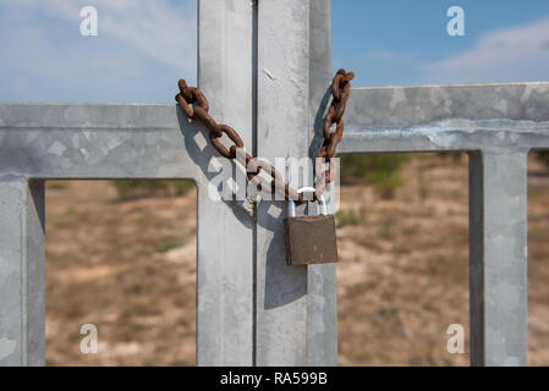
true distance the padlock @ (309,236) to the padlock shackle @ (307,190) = 47 mm.
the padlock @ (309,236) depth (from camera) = 531 mm.
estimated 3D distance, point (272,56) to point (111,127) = 177 mm.
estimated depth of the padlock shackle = 543 mm.
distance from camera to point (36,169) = 559 mm.
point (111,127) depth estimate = 558 mm.
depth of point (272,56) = 553 mm.
